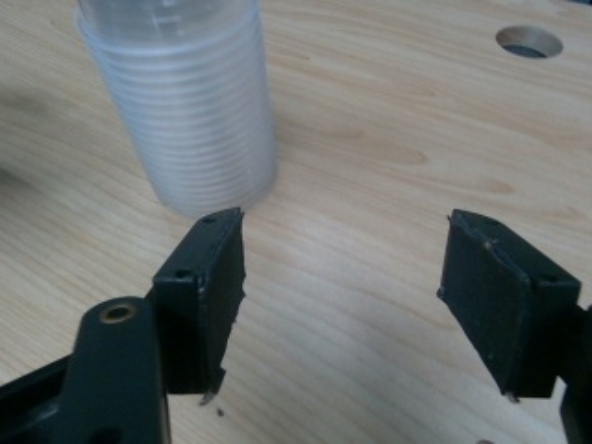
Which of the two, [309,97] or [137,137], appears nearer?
[137,137]

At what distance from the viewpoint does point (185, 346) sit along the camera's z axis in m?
0.074

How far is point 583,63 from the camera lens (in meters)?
0.291

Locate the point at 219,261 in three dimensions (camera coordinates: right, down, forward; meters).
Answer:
(-0.015, 0.008, 0.080)

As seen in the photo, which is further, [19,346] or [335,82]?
[335,82]

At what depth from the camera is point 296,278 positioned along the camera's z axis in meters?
0.193

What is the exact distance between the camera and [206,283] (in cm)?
7.2

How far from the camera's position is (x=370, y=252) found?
200mm

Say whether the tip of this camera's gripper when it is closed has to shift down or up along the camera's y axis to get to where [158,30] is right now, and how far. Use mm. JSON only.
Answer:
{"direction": "up", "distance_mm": 71}

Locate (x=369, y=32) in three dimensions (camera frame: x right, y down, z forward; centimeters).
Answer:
(6.0, -15.6, 32.9)

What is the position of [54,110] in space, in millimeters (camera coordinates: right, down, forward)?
(-167, -77, 280)

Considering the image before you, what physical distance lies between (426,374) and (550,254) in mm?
92

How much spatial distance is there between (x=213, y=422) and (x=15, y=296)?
11.5 centimetres

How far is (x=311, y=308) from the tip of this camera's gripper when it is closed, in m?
0.078

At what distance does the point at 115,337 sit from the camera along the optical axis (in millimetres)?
62

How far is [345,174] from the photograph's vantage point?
0.232 metres

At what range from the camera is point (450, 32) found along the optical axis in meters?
0.326

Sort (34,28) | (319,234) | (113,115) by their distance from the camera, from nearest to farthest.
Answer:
(319,234) → (113,115) → (34,28)

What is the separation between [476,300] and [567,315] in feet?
0.062

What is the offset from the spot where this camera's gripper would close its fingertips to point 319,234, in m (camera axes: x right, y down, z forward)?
(0.001, 0.000, 0.095)

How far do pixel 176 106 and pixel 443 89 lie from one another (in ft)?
0.649

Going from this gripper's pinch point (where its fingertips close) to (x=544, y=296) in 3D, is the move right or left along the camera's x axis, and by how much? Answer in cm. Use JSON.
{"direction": "right", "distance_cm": 3.1}

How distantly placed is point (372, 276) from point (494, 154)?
11.6cm

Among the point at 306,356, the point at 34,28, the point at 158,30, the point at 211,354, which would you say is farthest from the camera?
the point at 34,28

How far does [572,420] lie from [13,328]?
209 mm

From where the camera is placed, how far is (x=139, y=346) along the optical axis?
6.0 cm

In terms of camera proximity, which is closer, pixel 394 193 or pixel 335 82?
pixel 394 193
